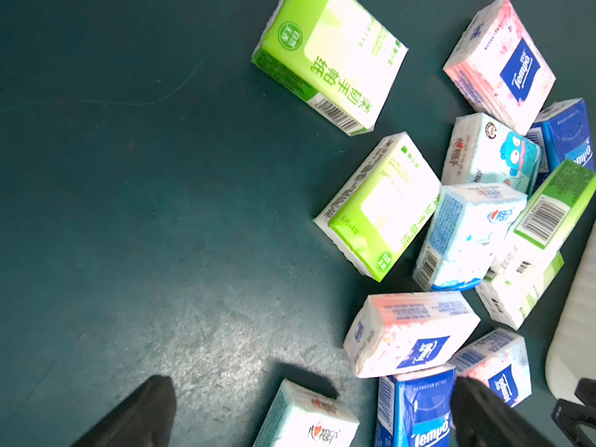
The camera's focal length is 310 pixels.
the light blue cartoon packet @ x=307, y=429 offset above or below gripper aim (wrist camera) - 0.093 metres down
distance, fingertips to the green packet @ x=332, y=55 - 0.147 metres
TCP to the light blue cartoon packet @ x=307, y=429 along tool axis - 0.047 metres
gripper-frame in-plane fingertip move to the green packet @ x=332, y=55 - 0.009 metres right; 0.089 metres up
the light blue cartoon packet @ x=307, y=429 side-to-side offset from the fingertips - 0.004 metres left
